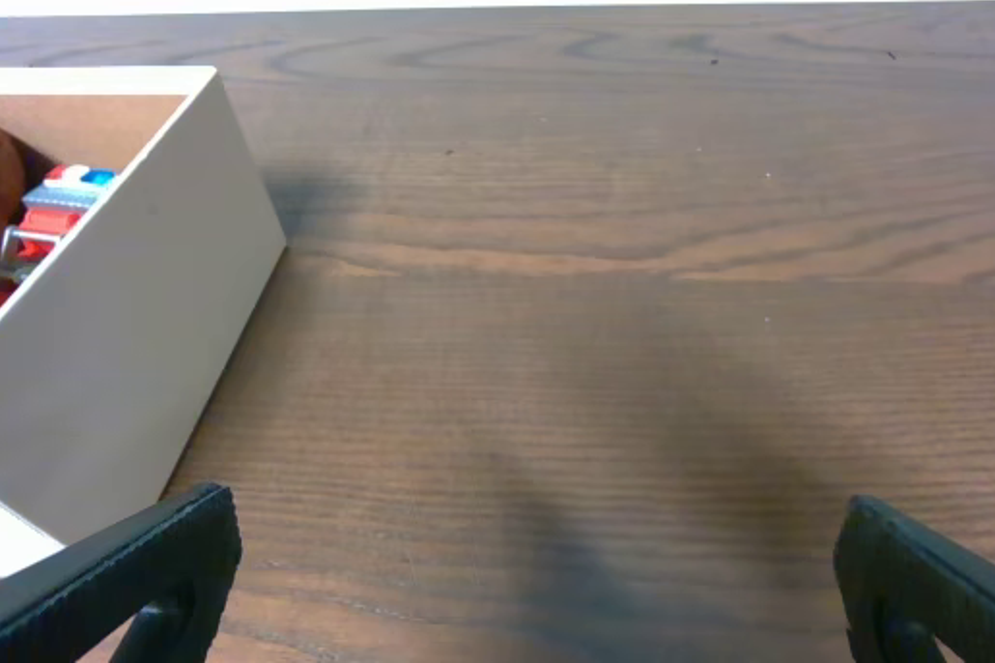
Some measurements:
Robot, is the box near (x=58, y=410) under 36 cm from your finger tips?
yes
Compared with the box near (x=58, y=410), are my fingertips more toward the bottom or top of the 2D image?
bottom
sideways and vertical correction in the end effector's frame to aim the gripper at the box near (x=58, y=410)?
left 14.6 cm and down 3.6 cm
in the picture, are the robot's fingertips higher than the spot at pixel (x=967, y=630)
yes
